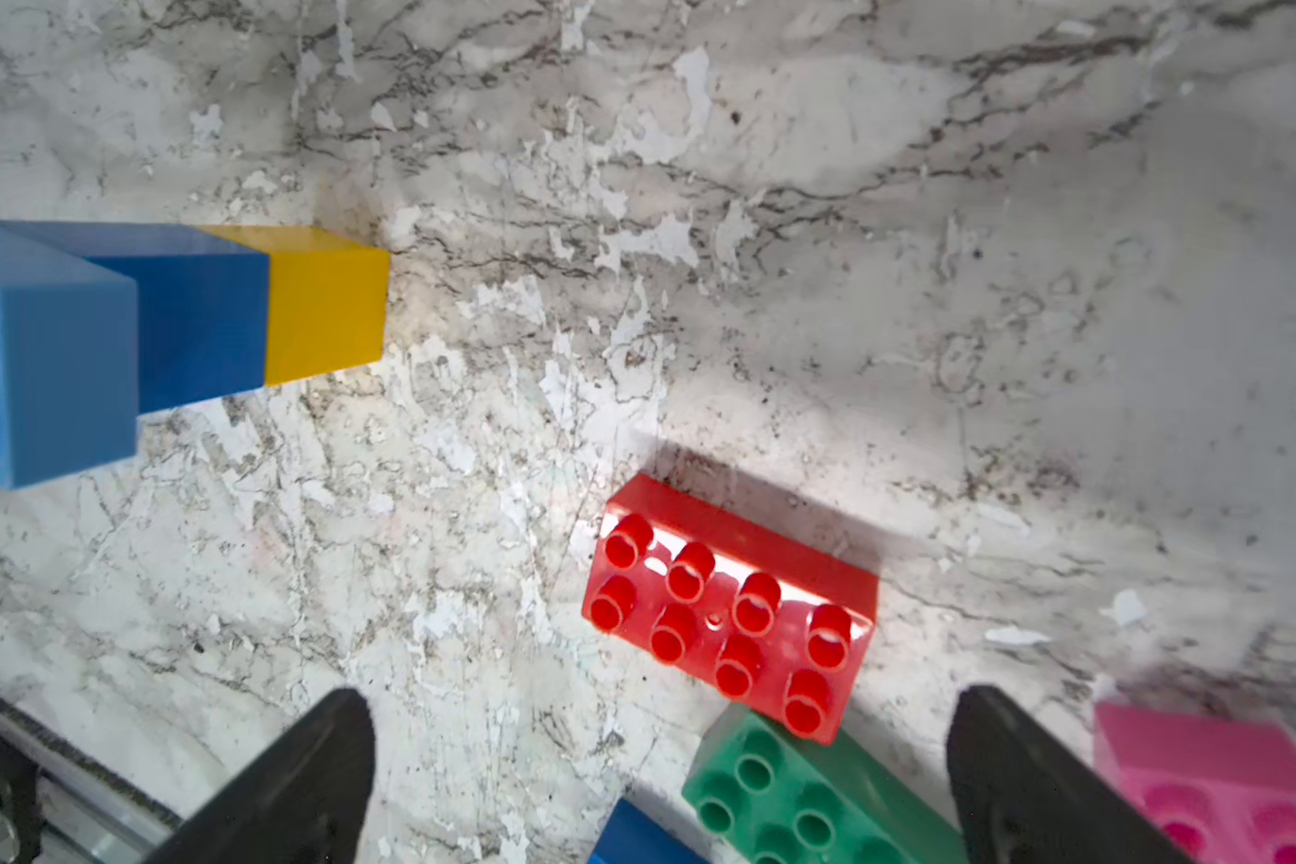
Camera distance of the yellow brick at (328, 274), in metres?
0.168 metres

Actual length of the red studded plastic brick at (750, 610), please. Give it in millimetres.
61 millimetres

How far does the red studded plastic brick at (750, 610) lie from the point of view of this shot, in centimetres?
14.1 centimetres

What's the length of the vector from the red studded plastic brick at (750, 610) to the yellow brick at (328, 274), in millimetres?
132 millimetres

